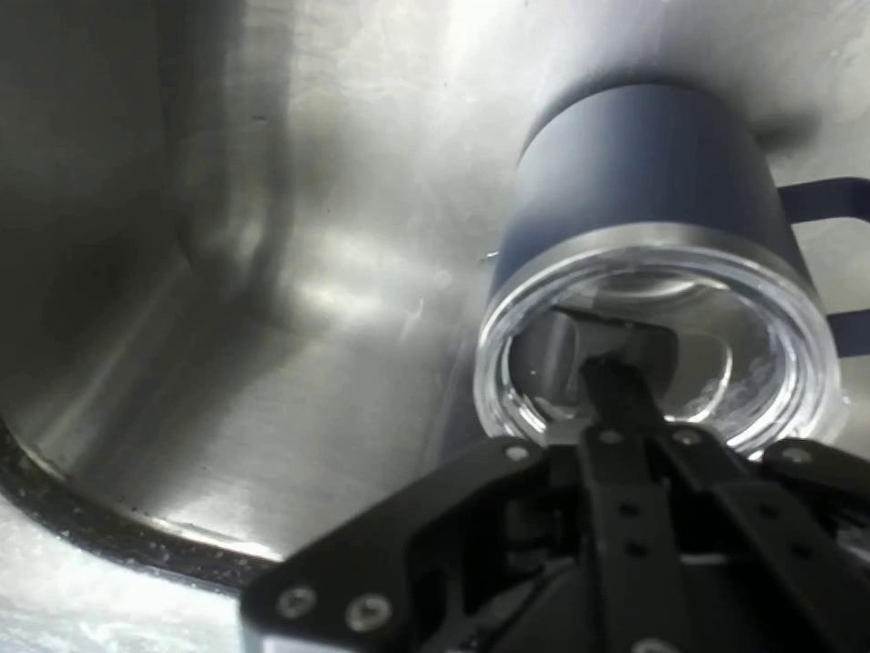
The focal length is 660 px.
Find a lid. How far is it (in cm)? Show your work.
Location: (681, 309)
Opposite edges: (480, 335), (835, 355)
Size in pixels = sqrt((835 - 480)^2 + (355 - 335)^2) = 356 px
Real size ≈ 8.7 cm
Depth = focal length * real size / size in pixels = 660 * 8.7 / 356 = 16.1 cm
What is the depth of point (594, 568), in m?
0.085
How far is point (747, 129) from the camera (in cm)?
21.6
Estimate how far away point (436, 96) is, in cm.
22.8
